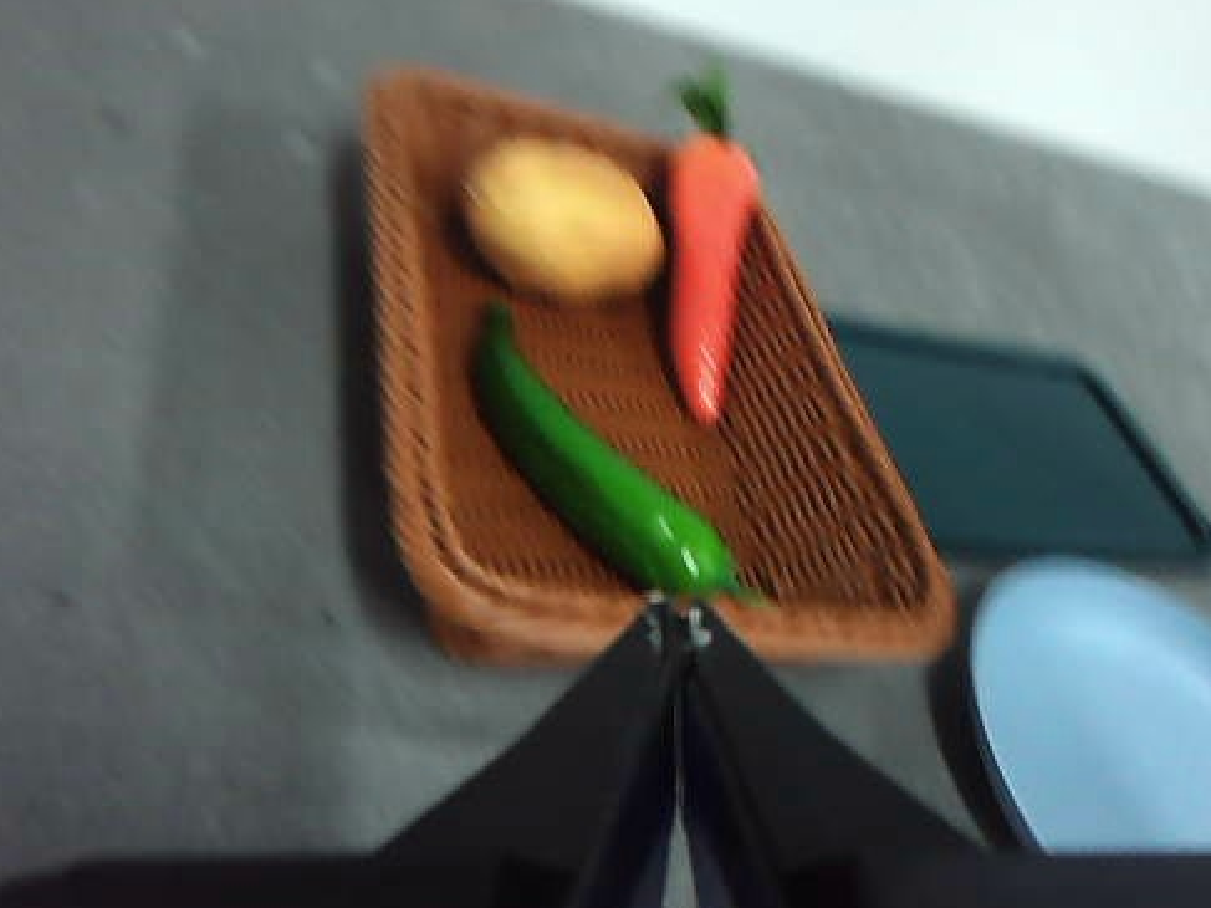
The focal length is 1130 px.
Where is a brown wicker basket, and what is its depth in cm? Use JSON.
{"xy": [428, 528], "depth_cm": 30.5}
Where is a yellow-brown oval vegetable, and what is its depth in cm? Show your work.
Pixel: (563, 222)
Edge pixels: (460, 187), (665, 256)
Size in pixels = sqrt((665 - 460)^2 + (256 - 187)^2) = 216 px
True size: about 9.0 cm
Depth = focal length * true size / size in pixels = 1130 * 9.0 / 216 = 47.1 cm
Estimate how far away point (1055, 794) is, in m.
0.427
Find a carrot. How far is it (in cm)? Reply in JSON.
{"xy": [707, 264], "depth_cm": 48.7}
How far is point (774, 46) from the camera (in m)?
0.811
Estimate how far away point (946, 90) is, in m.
0.884
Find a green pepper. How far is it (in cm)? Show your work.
Pixel: (590, 478)
Edge pixels: (561, 515), (622, 456)
Size in pixels = sqrt((622 - 561)^2 + (515 - 456)^2) = 85 px
True size: about 2.9 cm
Depth = focal length * true size / size in pixels = 1130 * 2.9 / 85 = 38.6 cm
